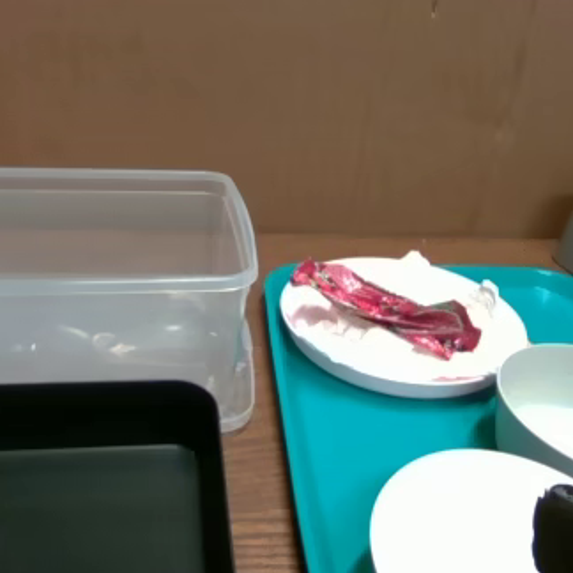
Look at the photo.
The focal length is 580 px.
**Question:** Do I correct left or right to get aligned with the plate located at (377, 363)? Reply in plain English.
**Answer:** Right.

**Question:** Sideways adjustment for the black tray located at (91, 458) (cm)? Reply in plain English.
**Answer:** Probably 9.7cm to the left.

**Question:** The plate located at (377, 363): how far in front of the fingers, along the direction the hand points (cm)? Reply in plain English.
**Answer:** The plate located at (377, 363): 27.2cm.

**Question:** What forward distance along the gripper's axis separates the fingertips from the red shiny wrapper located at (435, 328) (cm)? Reply in plain English.
**Answer:** The red shiny wrapper is 28.7cm ahead.

